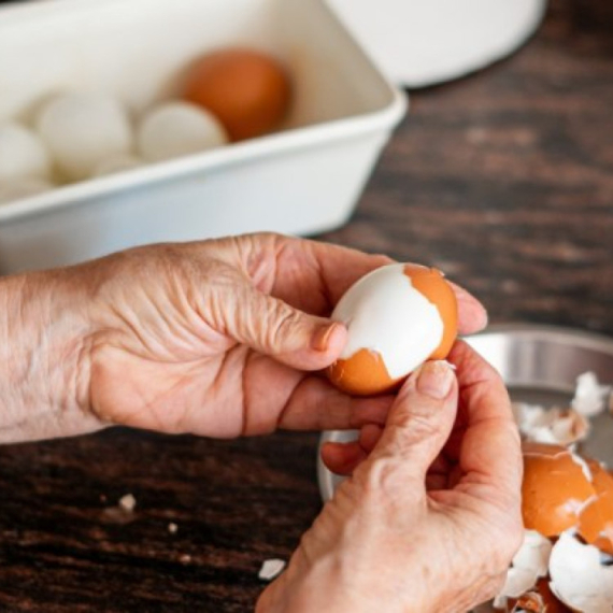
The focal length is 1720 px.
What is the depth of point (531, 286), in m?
0.79
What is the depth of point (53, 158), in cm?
80.1
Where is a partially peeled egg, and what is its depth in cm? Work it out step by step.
Location: (393, 327)
Opposite edges: (340, 388), (440, 272)
Size in the image = sqrt((440 - 340)^2 + (388 - 272)^2) = 153 px
Actual size ≈ 5.5 cm
Depth = focal length * actual size / size in the image = 1720 * 5.5 / 153 = 61.8 cm
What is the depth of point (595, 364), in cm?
73.6
